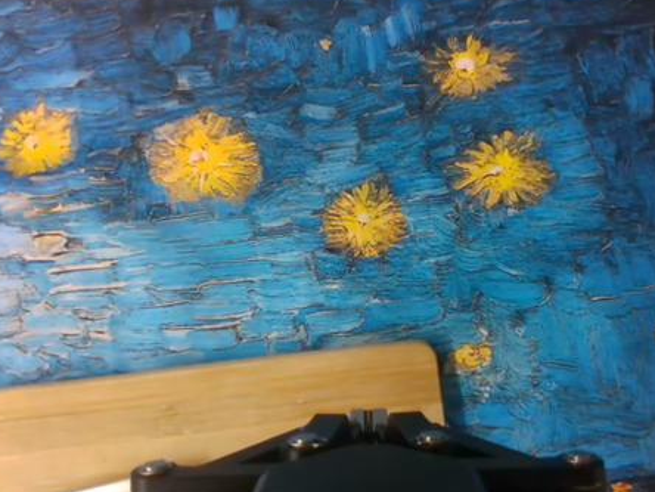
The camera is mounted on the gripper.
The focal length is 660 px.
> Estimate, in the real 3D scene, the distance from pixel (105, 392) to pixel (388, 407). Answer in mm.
169
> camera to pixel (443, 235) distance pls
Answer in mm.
418
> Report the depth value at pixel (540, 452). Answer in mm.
411
